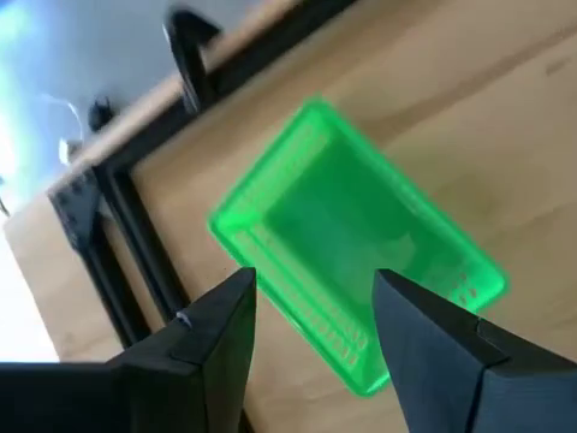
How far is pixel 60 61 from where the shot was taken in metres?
1.488

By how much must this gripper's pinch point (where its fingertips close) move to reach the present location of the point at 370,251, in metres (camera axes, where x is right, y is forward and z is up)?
(0.050, 0.175, -0.006)

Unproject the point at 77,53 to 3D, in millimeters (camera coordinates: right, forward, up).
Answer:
(-792, 1449, 611)

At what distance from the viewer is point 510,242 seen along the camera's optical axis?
252mm

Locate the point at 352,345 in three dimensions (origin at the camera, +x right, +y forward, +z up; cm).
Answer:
(4.7, 28.2, -9.4)

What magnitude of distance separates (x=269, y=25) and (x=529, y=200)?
214mm

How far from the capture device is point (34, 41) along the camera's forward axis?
1.535 metres

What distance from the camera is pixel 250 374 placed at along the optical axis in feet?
1.092

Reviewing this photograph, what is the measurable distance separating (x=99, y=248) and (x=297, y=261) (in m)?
0.201

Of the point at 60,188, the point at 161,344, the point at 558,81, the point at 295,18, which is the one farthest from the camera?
the point at 60,188

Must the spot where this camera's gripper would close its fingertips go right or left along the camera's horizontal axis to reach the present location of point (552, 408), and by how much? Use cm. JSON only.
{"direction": "right", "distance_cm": 2.2}

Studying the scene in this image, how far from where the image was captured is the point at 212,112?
0.321 meters

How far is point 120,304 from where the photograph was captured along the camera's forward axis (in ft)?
1.203

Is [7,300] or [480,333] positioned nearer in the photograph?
[480,333]

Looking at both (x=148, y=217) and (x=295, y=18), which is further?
(x=148, y=217)

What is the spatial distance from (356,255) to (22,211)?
36.7 centimetres

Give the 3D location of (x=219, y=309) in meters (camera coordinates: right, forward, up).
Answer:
(-0.014, 0.077, -0.019)

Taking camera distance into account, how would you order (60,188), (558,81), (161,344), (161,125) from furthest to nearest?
1. (60,188)
2. (161,125)
3. (558,81)
4. (161,344)

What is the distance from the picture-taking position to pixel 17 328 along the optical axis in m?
1.547

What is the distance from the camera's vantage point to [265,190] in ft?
0.958

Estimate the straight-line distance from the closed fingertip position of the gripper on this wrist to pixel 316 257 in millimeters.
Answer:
191

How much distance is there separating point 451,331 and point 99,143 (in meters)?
0.352

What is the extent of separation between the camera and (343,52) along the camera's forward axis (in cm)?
28.0

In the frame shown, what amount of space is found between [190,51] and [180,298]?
20.7 centimetres

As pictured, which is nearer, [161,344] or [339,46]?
[161,344]

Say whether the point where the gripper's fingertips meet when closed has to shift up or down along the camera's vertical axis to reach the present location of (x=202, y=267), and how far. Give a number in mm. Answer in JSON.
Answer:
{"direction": "down", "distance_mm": 25}

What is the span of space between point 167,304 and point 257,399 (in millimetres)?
113
